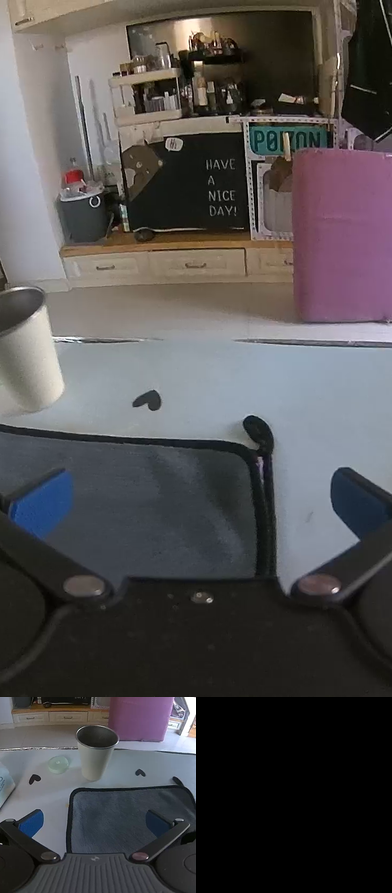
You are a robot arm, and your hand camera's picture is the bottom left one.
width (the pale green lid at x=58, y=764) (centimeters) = 5.1
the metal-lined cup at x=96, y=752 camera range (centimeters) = 27.9
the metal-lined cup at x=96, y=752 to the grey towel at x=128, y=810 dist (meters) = 0.130
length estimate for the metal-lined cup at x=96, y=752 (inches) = 4.2
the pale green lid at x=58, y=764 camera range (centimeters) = 36.3
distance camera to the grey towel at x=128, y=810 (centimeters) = 29.7
